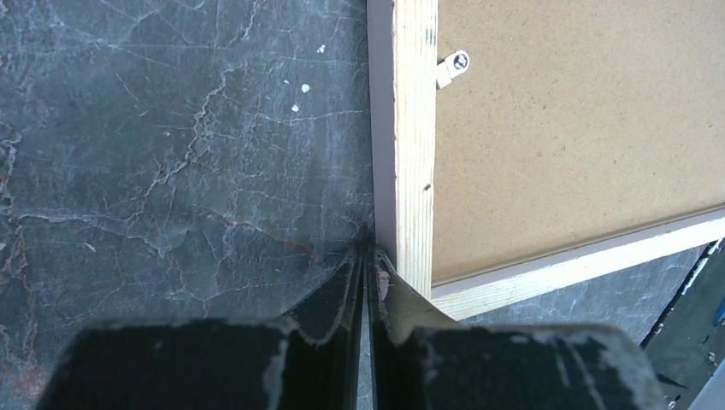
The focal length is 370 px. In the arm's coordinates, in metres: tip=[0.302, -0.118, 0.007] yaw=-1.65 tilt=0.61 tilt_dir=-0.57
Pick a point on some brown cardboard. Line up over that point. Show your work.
Brown cardboard: at (580, 121)
Where the gripper would land: (362, 250)
Gap right in the image ≈ 0.104 m
Gap up in the image ≈ 0.047 m
Image right, in the arm's axes = (cos(yaw), sin(yaw)) = (cos(-1.65), sin(-1.65)) = (-0.079, -0.997)
Image up, in the arm's axes = (-sin(yaw), cos(yaw)) = (0.997, -0.079)
Move = gap right × image right + gap up × image up = 0.104 × (-0.079, -0.997) + 0.047 × (0.997, -0.079) = (0.039, -0.107) m
Target = tip + move = (0.302, -0.118) + (0.039, -0.107) = (0.341, -0.225) m
Length of the move = √(0.039² + (-0.107)²) = 0.114 m
Lined up to begin with (within 0.02 m)? 0.114 ≥ 0.02, so no
